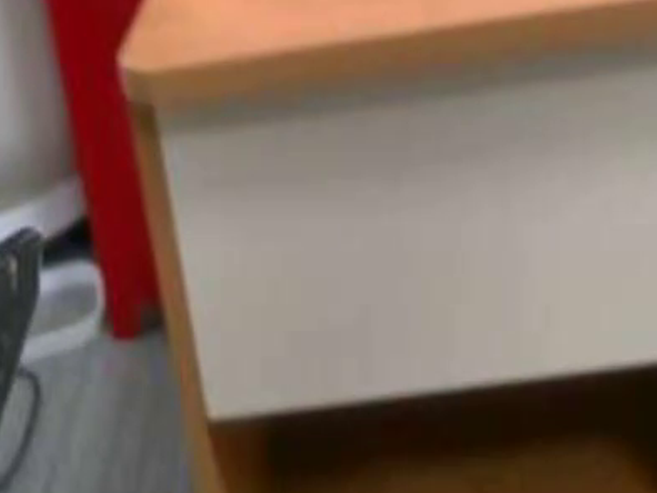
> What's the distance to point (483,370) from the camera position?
44.6 cm
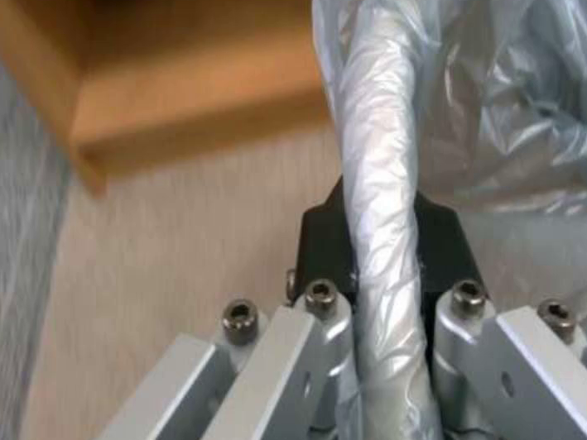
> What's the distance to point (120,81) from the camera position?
45.7 cm
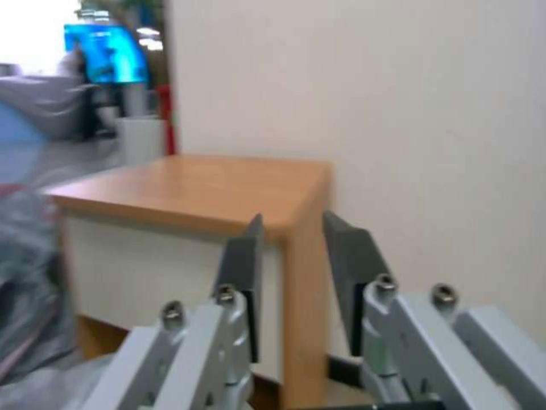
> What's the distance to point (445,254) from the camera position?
58.9 cm
